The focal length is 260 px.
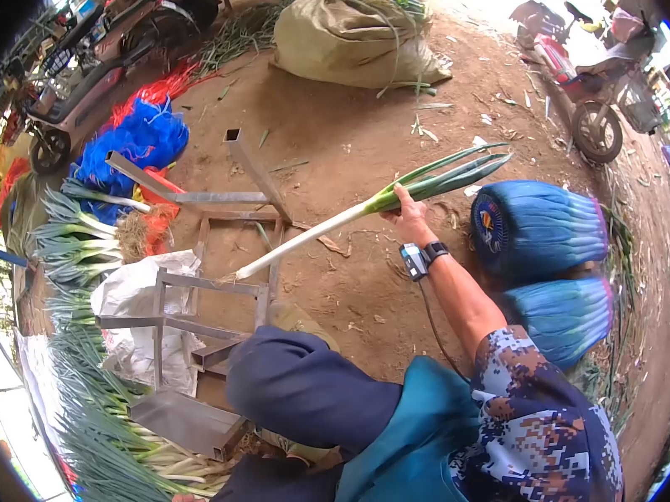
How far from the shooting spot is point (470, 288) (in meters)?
0.379

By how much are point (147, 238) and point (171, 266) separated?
7.25 inches

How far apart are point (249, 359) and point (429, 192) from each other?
52.8 centimetres

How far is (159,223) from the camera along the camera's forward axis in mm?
780

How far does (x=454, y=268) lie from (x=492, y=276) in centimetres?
38.8

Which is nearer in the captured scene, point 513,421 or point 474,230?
point 513,421

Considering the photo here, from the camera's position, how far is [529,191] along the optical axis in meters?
0.553

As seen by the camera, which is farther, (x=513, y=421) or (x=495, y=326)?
(x=495, y=326)

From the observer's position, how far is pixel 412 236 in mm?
509

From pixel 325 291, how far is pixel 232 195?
0.387 meters

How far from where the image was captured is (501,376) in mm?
219

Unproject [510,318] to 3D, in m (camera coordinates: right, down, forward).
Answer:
(0.477, 0.185, 0.567)

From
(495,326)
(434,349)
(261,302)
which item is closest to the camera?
(495,326)

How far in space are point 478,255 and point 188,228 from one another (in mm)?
1027

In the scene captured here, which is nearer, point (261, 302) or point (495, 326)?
point (495, 326)

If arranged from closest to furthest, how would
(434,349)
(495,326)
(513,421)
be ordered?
(513,421)
(495,326)
(434,349)

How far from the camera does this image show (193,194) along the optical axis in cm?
64.2

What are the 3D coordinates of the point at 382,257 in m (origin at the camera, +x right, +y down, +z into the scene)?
(0.144, 0.021, 0.781)

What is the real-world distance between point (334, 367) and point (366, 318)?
0.418m

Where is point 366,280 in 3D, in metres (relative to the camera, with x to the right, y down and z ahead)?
(0.095, 0.088, 0.769)

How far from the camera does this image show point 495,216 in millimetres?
618

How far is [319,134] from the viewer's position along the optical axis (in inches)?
34.22

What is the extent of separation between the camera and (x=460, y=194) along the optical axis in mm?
826
